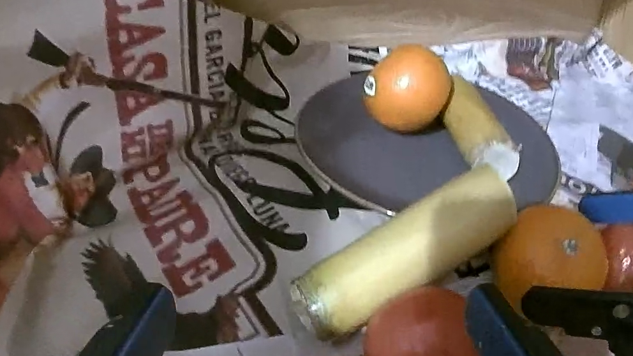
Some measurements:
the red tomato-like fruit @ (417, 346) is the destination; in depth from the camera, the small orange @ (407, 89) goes closer
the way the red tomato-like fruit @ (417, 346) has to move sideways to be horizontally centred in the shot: left.
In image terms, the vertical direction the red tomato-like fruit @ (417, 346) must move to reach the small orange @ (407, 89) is up.
